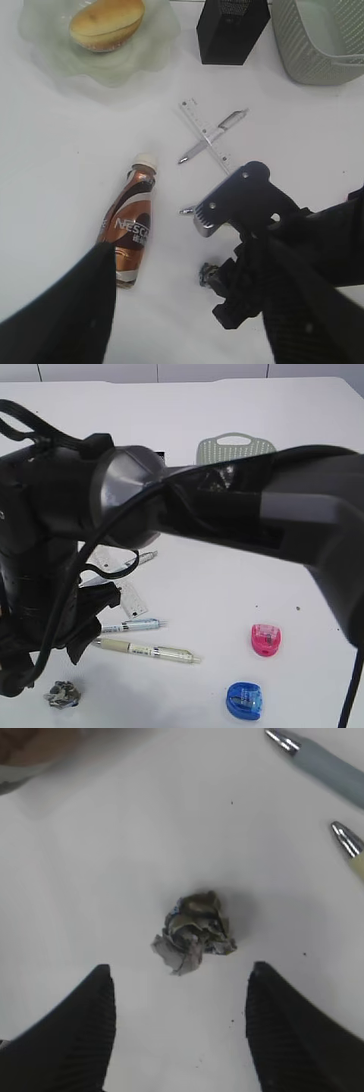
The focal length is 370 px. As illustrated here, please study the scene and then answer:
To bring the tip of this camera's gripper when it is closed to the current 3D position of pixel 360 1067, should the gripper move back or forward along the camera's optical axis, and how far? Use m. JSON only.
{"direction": "back", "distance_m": 0.055}

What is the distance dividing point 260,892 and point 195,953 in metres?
0.045

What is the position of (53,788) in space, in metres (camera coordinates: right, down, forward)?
(-0.062, -0.059, 0.178)

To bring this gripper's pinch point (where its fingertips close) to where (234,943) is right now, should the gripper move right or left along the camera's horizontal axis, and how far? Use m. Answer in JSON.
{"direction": "right", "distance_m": 0.026}

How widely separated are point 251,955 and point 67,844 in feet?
0.352

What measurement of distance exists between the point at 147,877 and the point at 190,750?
0.062 m

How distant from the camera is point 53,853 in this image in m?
0.188

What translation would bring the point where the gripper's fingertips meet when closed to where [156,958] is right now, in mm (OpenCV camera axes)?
(-12, 5, 75)

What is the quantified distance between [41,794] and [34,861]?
1.34 inches

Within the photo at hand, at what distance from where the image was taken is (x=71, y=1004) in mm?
91

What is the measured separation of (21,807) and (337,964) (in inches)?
6.82

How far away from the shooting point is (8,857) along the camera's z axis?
0.193m

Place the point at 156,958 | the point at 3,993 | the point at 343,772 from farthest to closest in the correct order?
the point at 3,993
the point at 156,958
the point at 343,772

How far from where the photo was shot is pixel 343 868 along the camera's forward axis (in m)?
0.168

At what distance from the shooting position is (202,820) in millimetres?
172

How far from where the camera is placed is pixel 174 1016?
0.674 feet

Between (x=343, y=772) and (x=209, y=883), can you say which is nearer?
(x=343, y=772)

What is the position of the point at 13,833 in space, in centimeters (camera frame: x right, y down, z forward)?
(-8.5, -3.9, 18.9)

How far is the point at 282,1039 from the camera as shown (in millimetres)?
87

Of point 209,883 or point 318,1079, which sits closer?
point 318,1079

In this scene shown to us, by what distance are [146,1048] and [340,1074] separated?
0.543ft

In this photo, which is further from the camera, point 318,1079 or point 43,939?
point 43,939

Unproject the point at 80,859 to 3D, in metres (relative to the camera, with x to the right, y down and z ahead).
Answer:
(-0.051, -0.025, 0.187)

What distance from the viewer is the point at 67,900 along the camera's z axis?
0.639ft

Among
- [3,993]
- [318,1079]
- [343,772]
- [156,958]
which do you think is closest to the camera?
[318,1079]

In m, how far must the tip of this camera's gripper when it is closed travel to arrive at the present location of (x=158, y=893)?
0.071

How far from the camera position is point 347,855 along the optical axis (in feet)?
0.526
